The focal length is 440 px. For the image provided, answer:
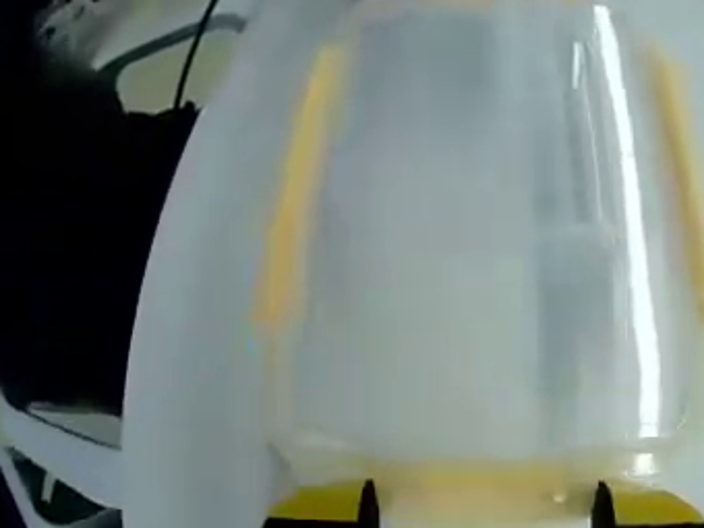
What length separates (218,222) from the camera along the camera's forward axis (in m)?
0.251

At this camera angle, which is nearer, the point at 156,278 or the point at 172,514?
the point at 172,514

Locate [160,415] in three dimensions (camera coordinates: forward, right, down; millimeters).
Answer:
(217, -112, 78)

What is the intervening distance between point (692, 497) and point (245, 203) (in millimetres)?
281

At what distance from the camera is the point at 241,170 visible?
261 millimetres

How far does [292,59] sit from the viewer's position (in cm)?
29.2

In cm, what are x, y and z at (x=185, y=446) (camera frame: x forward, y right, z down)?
(20.7, -9.5, 9.1)

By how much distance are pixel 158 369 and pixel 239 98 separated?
18.3 centimetres

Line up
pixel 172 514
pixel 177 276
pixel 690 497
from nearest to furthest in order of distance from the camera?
pixel 690 497
pixel 172 514
pixel 177 276

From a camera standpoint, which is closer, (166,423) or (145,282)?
(166,423)

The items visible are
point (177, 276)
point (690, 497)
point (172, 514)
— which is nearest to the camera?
point (690, 497)

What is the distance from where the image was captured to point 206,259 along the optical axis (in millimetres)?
243

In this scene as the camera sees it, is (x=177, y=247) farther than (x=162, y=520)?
Yes

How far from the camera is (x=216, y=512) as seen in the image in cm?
19.0

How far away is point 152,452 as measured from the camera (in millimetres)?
211

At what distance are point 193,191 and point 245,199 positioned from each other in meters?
0.043

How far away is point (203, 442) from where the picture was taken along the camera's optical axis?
0.205 meters

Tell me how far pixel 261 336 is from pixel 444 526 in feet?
0.408

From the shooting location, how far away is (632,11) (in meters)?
0.247

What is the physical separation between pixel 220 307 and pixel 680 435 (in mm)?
237

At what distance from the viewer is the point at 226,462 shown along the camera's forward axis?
0.650 feet

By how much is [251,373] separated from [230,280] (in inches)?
2.06

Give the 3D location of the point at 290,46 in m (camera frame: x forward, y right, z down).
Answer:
(0.299, -0.056, -0.160)
